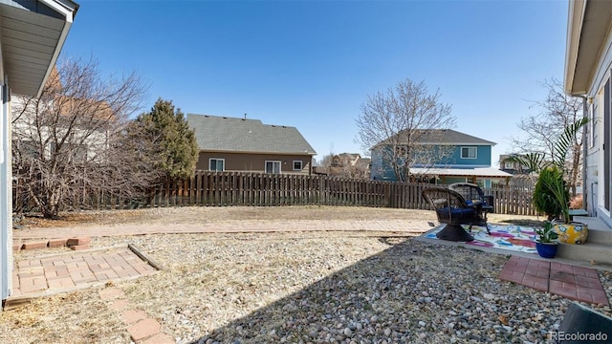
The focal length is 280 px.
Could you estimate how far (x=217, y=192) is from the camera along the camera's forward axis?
34.4 ft

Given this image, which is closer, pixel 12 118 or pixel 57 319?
pixel 57 319

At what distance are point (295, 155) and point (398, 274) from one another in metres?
16.7

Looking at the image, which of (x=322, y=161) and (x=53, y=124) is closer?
(x=53, y=124)

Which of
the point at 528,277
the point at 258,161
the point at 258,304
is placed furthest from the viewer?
the point at 258,161

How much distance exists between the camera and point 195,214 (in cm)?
847

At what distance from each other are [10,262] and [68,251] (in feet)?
4.84

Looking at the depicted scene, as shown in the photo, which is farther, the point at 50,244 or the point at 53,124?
the point at 53,124

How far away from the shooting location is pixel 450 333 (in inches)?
83.0

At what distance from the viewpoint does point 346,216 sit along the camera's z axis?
28.0ft

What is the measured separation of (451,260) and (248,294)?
9.19 ft

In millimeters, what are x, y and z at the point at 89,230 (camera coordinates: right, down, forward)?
(-4597, 1248, 5855)

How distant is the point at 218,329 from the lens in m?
2.25

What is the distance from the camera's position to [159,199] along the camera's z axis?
9703mm

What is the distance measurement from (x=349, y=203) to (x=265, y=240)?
23.2 feet

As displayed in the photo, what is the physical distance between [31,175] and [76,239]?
3515mm

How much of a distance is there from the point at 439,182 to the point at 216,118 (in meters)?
17.1

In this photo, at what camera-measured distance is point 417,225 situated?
684 centimetres

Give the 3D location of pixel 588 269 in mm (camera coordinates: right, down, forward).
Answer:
(3489, 1210, 3406)

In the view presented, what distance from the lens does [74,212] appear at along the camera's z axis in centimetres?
805

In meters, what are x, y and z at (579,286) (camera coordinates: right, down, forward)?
(2.87, 1.20, 2.89)

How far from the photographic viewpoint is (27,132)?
674cm

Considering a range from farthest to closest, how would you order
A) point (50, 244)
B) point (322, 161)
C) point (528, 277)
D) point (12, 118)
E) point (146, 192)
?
point (322, 161) > point (146, 192) > point (12, 118) > point (50, 244) > point (528, 277)
